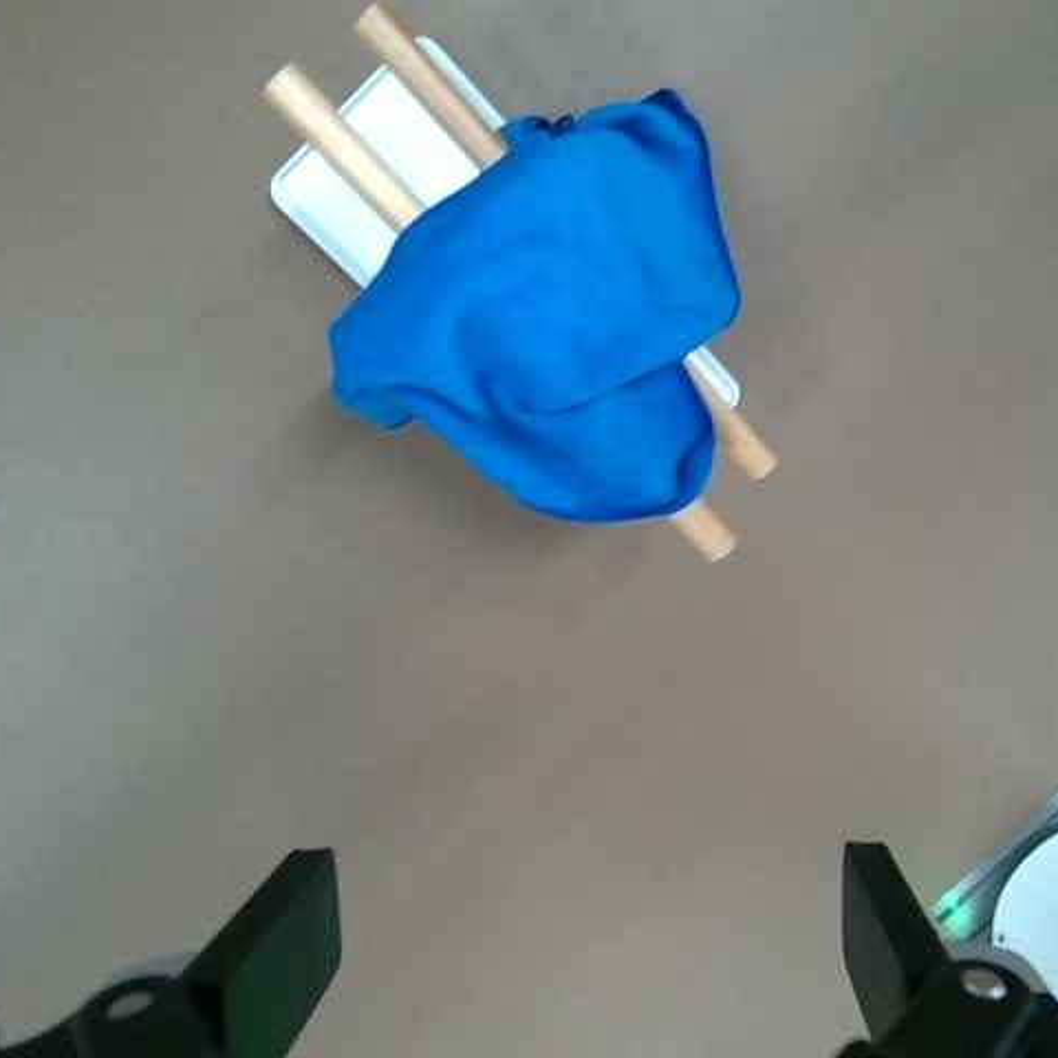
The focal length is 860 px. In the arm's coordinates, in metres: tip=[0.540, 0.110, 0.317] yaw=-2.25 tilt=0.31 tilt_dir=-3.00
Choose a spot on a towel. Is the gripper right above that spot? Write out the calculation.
Towel: pixel (525, 320)
Where the gripper would land: (493, 486)
Error right in the image ≈ 0.009 m
Error up in the image ≈ 0.094 m
Image right, in the arm's axes = (cos(yaw), sin(yaw)) = (cos(-2.25), sin(-2.25)) = (-0.628, -0.778)
Image up, in the arm's axes = (-sin(yaw), cos(yaw)) = (0.778, -0.628)
Move = error right × image right + error up × image up = 0.009 × (-0.628, -0.778) + 0.094 × (0.778, -0.628) = (0.067, -0.066) m
Target = tip + move = (0.540, 0.110) + (0.067, -0.066) = (0.607, 0.044) m
Length of the move = √(0.067² + (-0.066)²) = 0.094 m
Lined up (within 0.02 m)? 0.094 ≥ 0.02, so no
